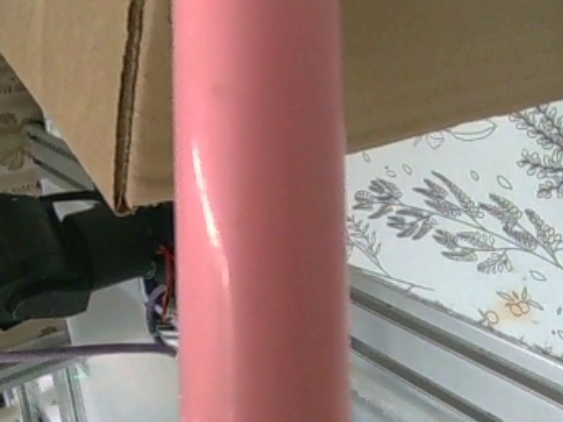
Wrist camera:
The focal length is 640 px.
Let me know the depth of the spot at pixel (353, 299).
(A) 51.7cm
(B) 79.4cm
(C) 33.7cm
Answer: C
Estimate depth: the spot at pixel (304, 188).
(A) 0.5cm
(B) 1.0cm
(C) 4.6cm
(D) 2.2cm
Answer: C
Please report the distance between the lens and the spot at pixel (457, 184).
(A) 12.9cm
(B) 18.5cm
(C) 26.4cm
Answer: C
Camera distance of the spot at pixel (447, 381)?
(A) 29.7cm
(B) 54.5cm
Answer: A
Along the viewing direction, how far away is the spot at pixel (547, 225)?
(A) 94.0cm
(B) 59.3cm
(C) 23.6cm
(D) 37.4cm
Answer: C
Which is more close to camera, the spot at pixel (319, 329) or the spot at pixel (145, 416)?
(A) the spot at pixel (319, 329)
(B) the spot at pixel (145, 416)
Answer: A
